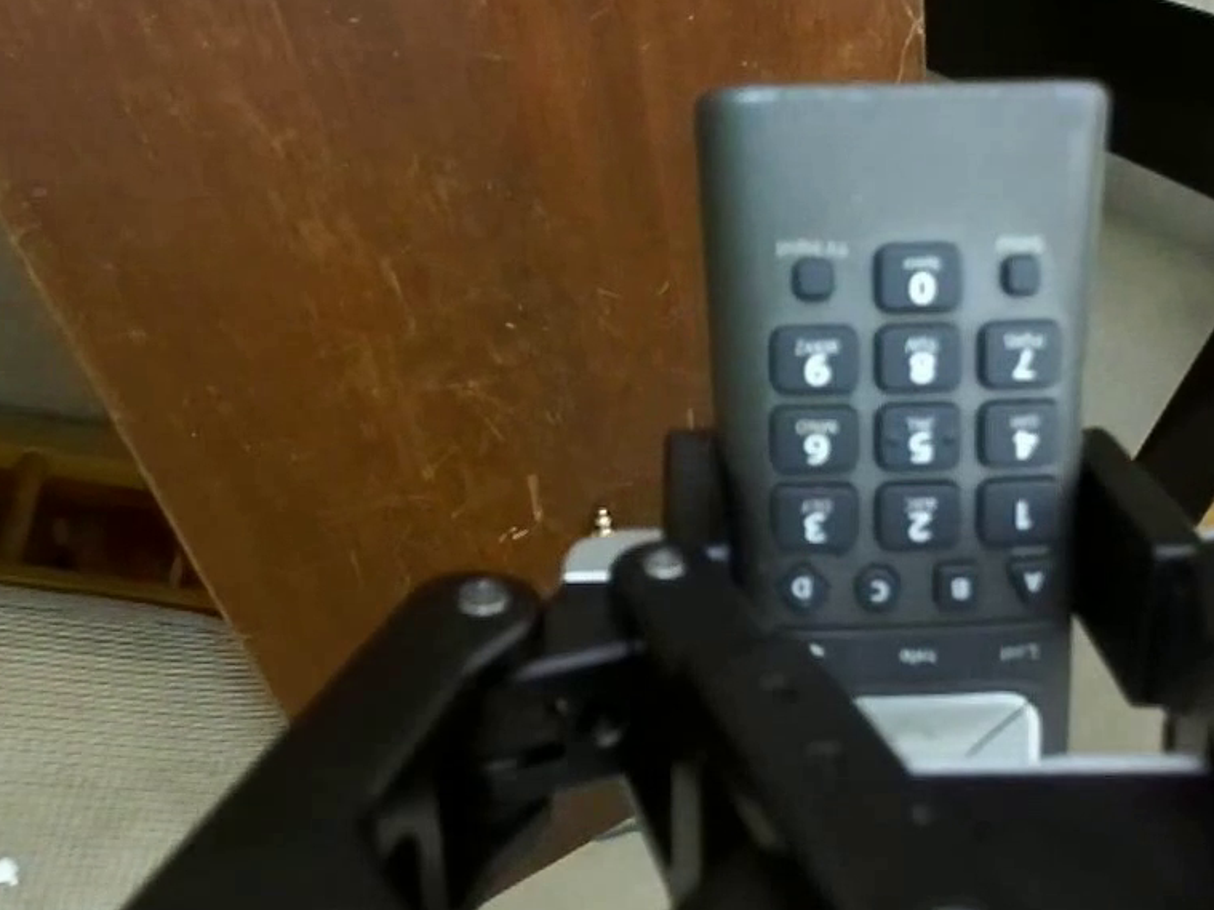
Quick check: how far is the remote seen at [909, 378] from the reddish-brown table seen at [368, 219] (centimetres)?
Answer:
The distance is about 35.2 centimetres.
